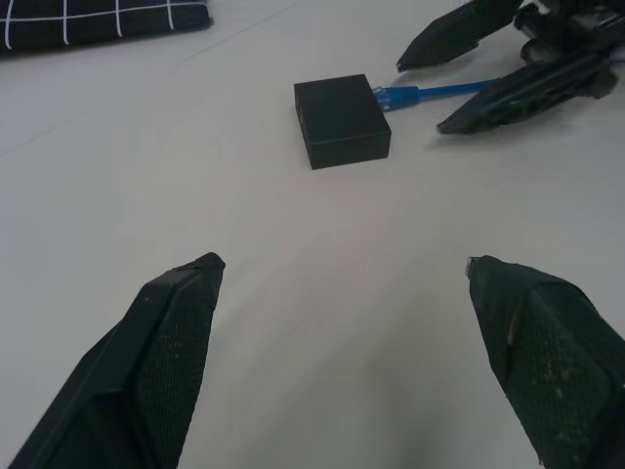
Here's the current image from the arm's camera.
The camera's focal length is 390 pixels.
teleop here, will the box fit between the pads at 1in open? Answer in JSON.
Answer: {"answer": false}
Work out how far the box is from the camera's viewpoint. I need it in inches. Answer in JSON.
Answer: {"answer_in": 8.0}
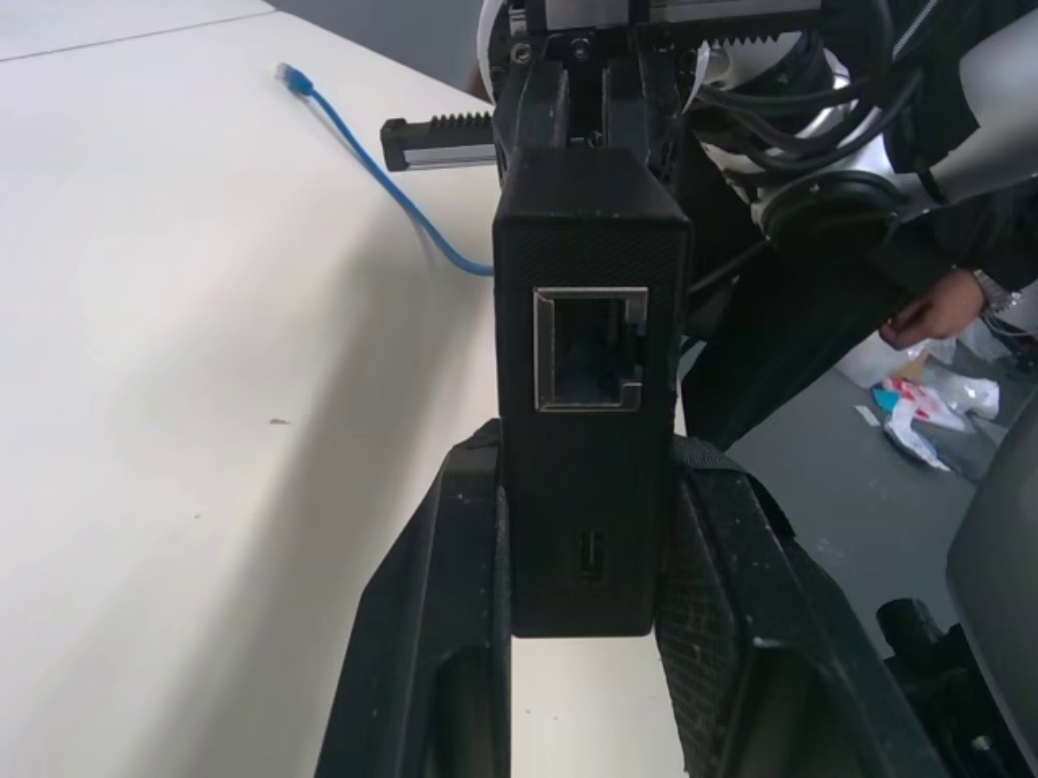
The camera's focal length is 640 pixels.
teleop here, will the small black box fit between the pads at 0.4in open? Answer in JSON.
Answer: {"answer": false}
Work out how far the small black box is from the camera's viewpoint. I need it in inches. Answer in JSON.
Answer: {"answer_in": 3.0}
